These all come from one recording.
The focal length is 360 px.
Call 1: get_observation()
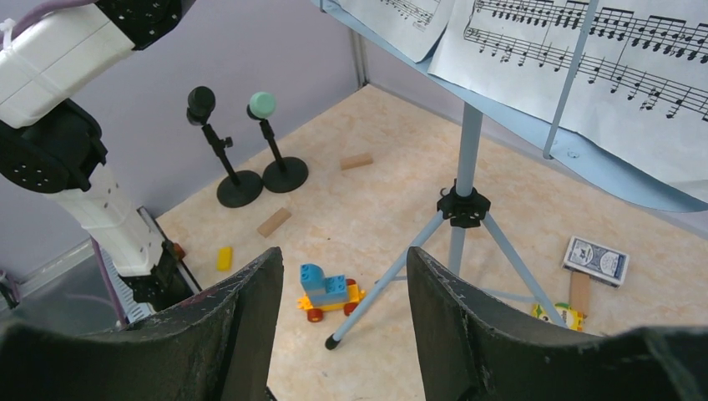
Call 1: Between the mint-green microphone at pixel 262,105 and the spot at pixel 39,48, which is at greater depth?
mint-green microphone at pixel 262,105
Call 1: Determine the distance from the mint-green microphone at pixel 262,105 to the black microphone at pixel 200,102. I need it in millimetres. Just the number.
104
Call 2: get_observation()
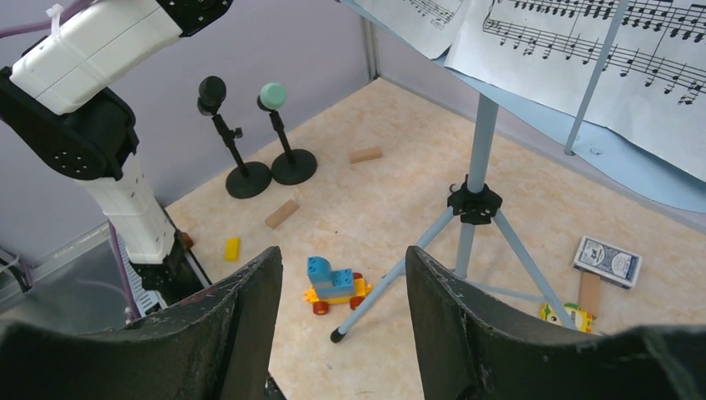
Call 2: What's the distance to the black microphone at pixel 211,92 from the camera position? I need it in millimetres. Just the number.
591
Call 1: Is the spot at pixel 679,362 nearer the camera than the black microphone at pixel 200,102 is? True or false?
true
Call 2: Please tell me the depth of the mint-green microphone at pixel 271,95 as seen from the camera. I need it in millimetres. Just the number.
610
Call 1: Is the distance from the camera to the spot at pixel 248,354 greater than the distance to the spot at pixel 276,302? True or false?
false
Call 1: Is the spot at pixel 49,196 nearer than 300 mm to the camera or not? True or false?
false
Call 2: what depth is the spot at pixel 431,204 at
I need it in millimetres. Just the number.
749
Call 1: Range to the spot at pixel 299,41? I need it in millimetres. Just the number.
938
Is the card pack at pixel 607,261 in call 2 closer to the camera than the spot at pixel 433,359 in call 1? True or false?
false
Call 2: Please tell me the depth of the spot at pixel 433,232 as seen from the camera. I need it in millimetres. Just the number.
459
